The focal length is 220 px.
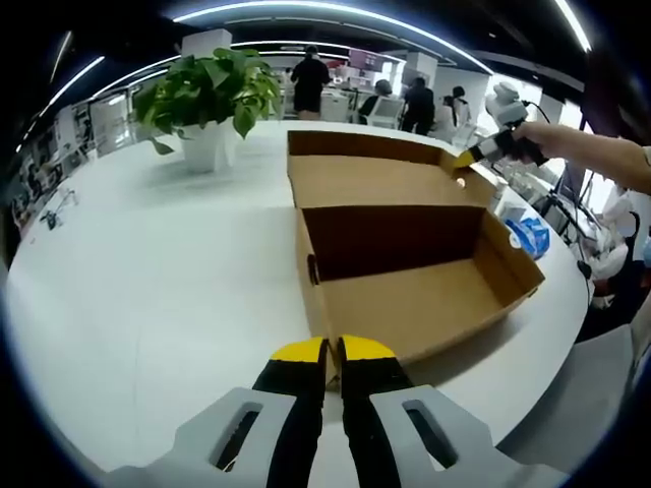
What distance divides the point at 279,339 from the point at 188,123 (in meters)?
0.422

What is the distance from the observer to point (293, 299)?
0.760 ft

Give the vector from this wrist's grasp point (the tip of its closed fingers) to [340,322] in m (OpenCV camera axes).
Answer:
(0.010, 0.034, 0.090)

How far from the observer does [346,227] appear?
230 millimetres

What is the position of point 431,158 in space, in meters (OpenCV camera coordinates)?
(0.190, -0.163, 0.362)

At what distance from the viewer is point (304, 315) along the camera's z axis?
0.718 ft

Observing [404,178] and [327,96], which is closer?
[404,178]

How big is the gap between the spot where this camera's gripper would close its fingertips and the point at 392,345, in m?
0.108

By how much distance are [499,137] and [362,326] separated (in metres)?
0.345

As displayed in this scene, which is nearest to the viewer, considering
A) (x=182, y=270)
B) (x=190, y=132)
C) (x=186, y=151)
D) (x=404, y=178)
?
(x=182, y=270)

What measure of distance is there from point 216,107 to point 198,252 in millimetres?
282

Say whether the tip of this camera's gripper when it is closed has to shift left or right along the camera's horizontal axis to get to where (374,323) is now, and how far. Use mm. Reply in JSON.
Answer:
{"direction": "right", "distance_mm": 47}

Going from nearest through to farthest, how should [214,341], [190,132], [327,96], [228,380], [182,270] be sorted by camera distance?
[228,380] → [214,341] → [182,270] → [190,132] → [327,96]

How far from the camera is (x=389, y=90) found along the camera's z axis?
206.5 centimetres

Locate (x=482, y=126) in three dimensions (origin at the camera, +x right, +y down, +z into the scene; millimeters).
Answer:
(3721, -2886, 3809)

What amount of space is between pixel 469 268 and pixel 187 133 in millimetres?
589

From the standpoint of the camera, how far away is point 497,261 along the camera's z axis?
10.23 inches

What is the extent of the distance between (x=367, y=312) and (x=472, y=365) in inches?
5.87

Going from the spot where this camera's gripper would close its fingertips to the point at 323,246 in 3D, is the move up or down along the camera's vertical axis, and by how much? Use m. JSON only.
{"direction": "up", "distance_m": 0.046}

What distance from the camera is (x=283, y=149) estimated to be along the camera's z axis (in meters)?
0.570

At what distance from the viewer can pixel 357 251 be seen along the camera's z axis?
25.5 centimetres

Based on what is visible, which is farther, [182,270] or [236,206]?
[236,206]

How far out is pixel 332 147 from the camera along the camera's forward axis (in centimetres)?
31.6

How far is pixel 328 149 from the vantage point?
316mm

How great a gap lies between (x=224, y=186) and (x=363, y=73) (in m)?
3.580

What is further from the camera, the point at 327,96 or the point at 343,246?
the point at 327,96

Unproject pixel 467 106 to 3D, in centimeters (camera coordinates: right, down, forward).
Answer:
(222.7, -226.2, 251.5)
